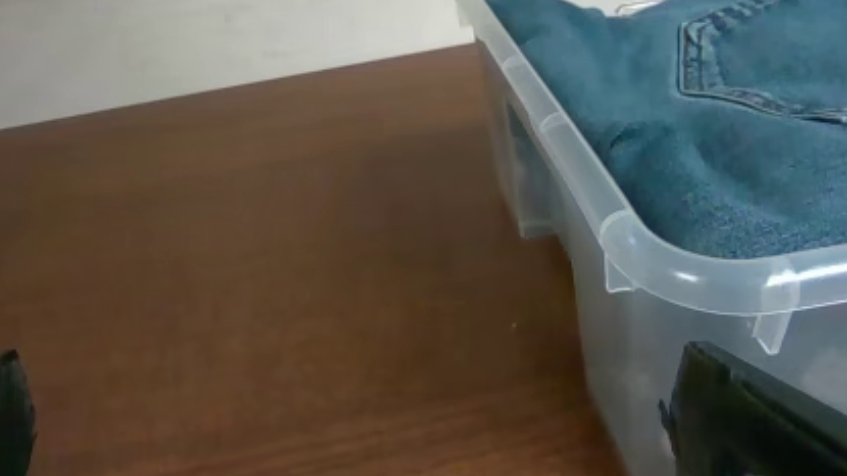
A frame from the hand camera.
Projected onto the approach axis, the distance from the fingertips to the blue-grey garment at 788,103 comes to 175 mm.
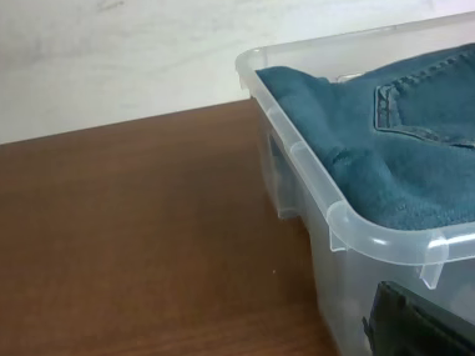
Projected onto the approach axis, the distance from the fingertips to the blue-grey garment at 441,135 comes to 174 mm.
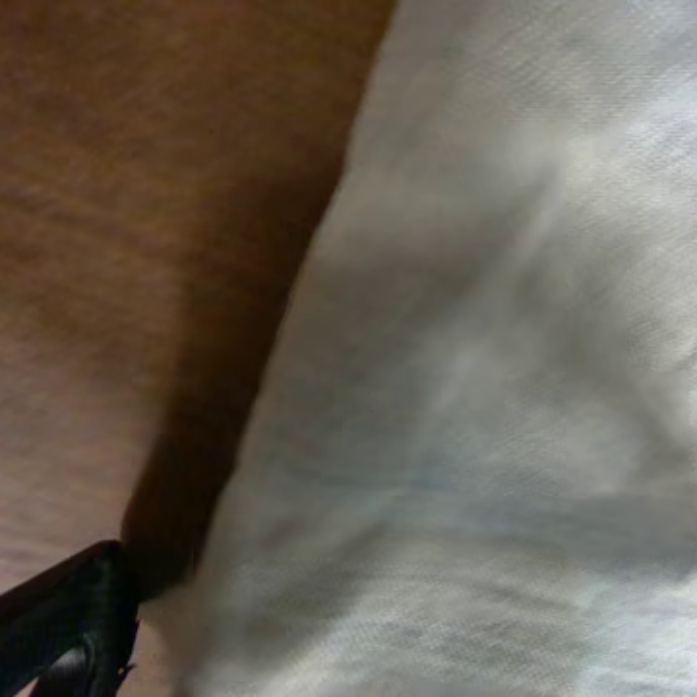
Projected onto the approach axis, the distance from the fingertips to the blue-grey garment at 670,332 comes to 22 mm.
